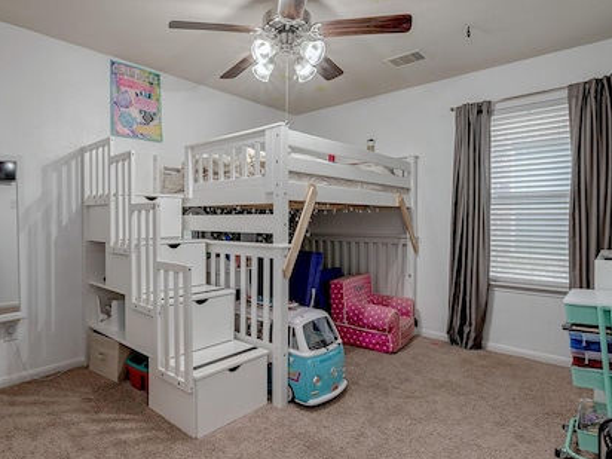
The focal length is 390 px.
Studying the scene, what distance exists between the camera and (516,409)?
257cm

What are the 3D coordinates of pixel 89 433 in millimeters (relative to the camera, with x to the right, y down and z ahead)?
(-1155, 1083, 1930)

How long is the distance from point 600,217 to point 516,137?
34.0 inches

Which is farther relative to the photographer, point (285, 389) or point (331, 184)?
point (331, 184)

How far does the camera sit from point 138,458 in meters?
1.76

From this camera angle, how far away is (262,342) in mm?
2443

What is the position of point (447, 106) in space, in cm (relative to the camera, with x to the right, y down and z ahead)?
(126, -114, 378)

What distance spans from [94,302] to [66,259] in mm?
403

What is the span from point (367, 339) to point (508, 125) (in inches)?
85.6

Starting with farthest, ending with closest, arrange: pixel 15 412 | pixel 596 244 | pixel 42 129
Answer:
1. pixel 596 244
2. pixel 42 129
3. pixel 15 412

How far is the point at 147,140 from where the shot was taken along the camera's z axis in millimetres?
3191

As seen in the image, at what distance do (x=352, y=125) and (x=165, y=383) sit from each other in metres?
3.27

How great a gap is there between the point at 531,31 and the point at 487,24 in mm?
368

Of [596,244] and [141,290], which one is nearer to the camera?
[141,290]

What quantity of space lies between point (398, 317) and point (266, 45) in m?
2.54

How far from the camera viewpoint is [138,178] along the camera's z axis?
2771 mm

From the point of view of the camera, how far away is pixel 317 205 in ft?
9.45

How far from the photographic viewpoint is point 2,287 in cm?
231

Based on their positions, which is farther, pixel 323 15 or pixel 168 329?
pixel 323 15

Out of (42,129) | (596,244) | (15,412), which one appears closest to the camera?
(15,412)

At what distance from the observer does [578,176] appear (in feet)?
10.5

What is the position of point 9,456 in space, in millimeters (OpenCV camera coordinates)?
(-1418, 1088, 1677)

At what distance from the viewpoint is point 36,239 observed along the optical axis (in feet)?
8.27
